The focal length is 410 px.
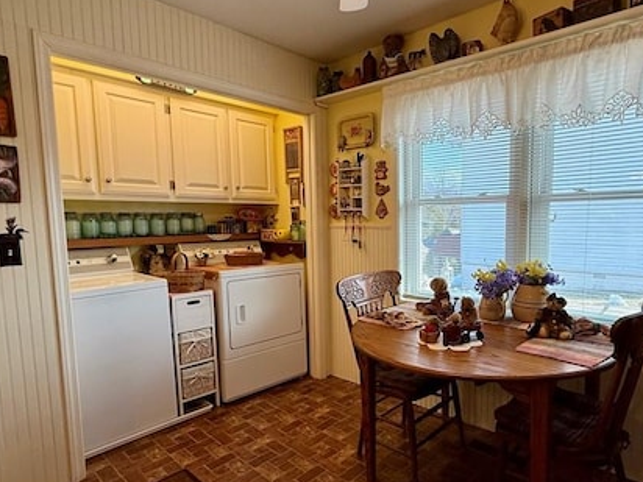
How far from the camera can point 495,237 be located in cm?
238

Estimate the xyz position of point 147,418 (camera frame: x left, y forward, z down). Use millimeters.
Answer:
(1034, 2698, 1102)

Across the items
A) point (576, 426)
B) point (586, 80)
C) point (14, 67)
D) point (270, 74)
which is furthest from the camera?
point (270, 74)

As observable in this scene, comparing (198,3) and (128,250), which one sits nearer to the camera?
(198,3)

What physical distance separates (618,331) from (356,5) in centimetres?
154

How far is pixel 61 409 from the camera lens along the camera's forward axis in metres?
2.29

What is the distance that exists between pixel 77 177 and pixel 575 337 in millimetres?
3017

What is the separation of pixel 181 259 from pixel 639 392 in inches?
119

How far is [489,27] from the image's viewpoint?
2304 mm

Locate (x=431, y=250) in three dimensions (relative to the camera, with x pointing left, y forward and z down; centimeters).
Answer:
(-79, 277, 7)

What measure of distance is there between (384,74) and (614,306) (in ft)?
6.68

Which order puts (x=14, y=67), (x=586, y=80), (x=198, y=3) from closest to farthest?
(x=586, y=80), (x=14, y=67), (x=198, y=3)

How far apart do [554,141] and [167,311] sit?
8.34 feet

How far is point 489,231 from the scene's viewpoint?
7.92 feet

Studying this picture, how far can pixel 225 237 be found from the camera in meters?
3.64

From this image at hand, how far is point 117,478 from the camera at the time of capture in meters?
2.31

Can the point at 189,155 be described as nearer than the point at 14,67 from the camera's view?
No

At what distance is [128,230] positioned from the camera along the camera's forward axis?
3.30 m

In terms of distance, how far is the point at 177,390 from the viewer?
112 inches

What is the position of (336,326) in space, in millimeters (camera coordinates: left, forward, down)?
(-151, 3409, 721)

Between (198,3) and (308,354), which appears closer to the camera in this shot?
(198,3)

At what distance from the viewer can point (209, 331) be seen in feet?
9.80

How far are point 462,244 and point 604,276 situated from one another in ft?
2.86
